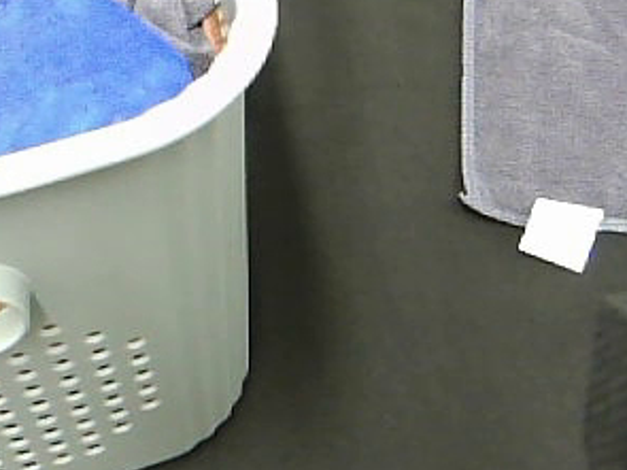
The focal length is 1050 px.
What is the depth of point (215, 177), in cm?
26.2
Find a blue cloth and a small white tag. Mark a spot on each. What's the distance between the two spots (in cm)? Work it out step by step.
Blue cloth: at (60, 60), depth ≈ 41.6 cm
Small white tag: at (562, 230), depth ≈ 43.0 cm
Offset in the image plane ≈ 21.4 cm
Depth offset = 43.0 − 41.6 = 1.4 cm
Distance = √(offset in the image plane² + depth offset²) = √(21.4² + 1.4²) = 21.4 cm
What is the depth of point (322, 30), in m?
0.511
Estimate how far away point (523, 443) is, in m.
0.374
